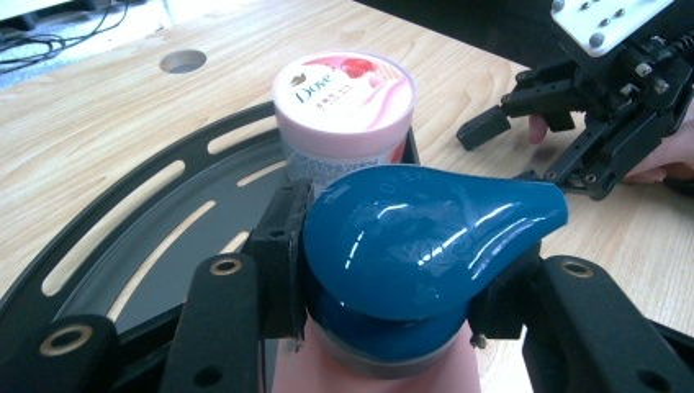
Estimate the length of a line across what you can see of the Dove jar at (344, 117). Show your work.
Physical size ~ 8.8 cm
Opposite edges: (280, 130), (413, 105)
Apparent size = sqrt((413 - 280)**2 + (130 - 105)**2) = 135 px
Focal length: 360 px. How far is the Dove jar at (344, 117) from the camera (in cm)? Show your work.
Depth = focal length * physical size / apparent size = 360 * 8.8 / 135 = 23.5 cm
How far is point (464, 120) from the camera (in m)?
0.334
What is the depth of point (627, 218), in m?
0.265
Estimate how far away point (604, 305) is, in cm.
6.1
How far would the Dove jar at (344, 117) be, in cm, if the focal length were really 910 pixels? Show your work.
Depth = focal length * physical size / apparent size = 910 * 8.8 / 135 = 59.3 cm
